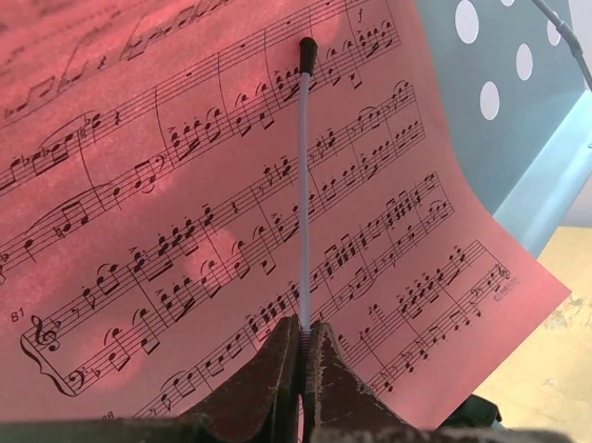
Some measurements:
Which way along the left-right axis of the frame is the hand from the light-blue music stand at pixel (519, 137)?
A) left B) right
A) left
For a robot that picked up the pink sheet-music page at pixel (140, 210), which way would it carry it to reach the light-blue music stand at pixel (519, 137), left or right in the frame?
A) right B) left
A) right
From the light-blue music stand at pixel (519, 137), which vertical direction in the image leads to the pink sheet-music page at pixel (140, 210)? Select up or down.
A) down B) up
A) down
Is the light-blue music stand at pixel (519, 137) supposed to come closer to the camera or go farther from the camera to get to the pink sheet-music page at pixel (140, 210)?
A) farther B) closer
B) closer
